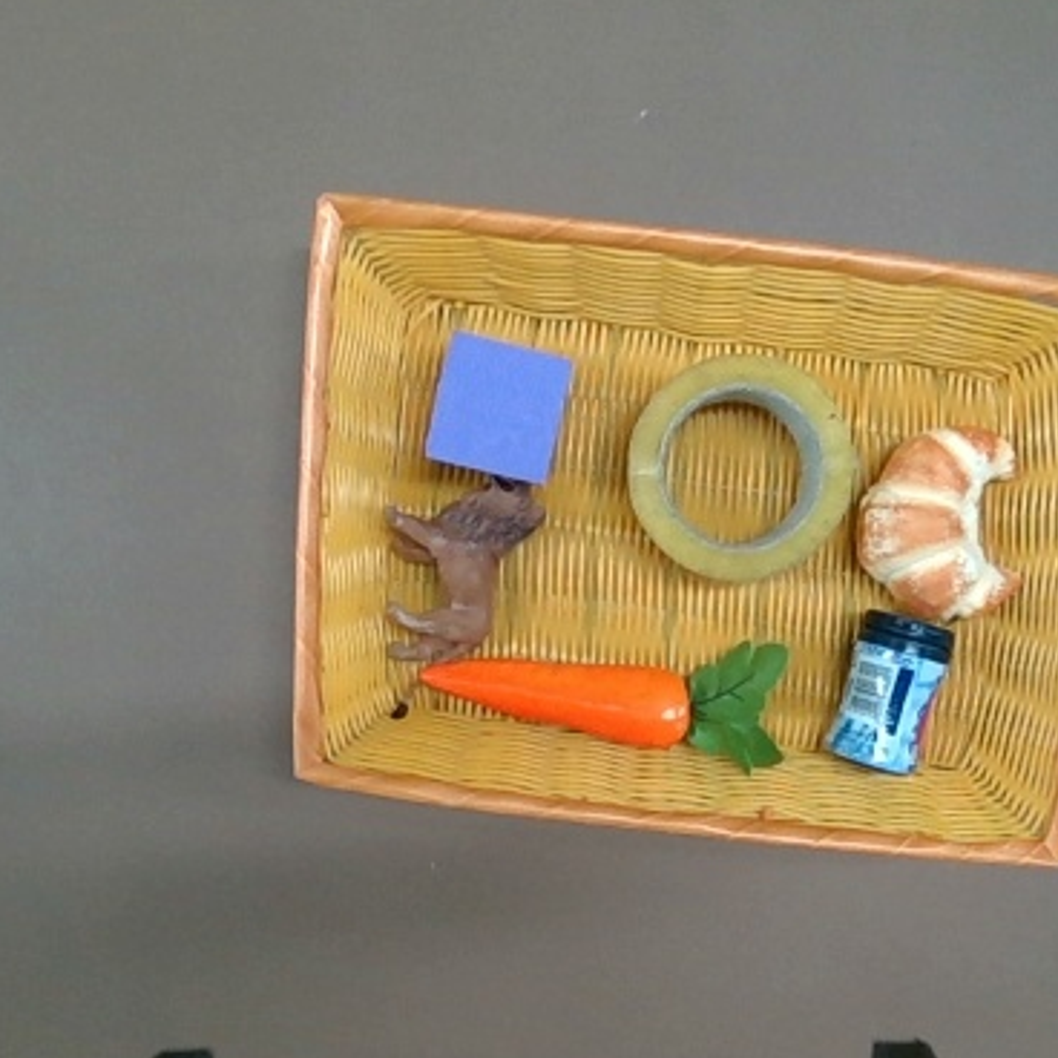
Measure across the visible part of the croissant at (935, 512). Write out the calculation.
Real size ≈ 9.4 cm
Edge pixels: (934, 432), (938, 619)
Apparent size = √((938 − 934)² + (619 − 432)²) = 187 px
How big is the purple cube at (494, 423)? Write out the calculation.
Real size ≈ 5.9 cm
Edge pixels: (483, 469), (514, 346)
Apparent size = √((514 − 483)² + (469 − 346)²) = 127 px
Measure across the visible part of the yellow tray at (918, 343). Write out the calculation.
Real size ≈ 28.6 cm
Edge pixels: (669, 828), (730, 236)
Apparent size = √((730 − 669)² + (828 − 236)²) = 595 px
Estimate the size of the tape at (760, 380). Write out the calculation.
Real size ≈ 10.9 cm
Edge pixels: (639, 518), (837, 419)
Apparent size = √((837 − 639)² + (518 − 419)²) = 221 px
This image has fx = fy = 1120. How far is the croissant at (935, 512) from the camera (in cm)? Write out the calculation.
Distance from the camera = focal length × real size ÷ apparent size = 1120 × 9.4 ÷ 187 = 56.3 cm
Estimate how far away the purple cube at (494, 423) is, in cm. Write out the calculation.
Distance from the camera = focal length × real size ÷ apparent size = 1120 × 5.9 ÷ 127 = 52.0 cm
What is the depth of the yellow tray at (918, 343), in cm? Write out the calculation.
Distance from the camera = focal length × real size ÷ apparent size = 1120 × 28.6 ÷ 595 = 53.8 cm
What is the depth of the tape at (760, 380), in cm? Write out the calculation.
Distance from the camera = focal length × real size ÷ apparent size = 1120 × 10.9 ÷ 221 = 55.2 cm
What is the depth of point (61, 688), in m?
0.603
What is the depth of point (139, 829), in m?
0.609
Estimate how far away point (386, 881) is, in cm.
61.1
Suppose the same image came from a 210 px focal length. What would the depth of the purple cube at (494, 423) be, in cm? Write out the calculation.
Distance from the camera = focal length × real size ÷ apparent size = 210 × 5.9 ÷ 127 = 9.8 cm
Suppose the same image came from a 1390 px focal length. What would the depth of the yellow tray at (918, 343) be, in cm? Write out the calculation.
Distance from the camera = focal length × real size ÷ apparent size = 1390 × 28.6 ÷ 595 = 66.8 cm
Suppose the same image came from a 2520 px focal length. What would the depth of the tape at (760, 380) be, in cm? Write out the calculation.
Distance from the camera = focal length × real size ÷ apparent size = 2520 × 10.9 ÷ 221 = 124.3 cm
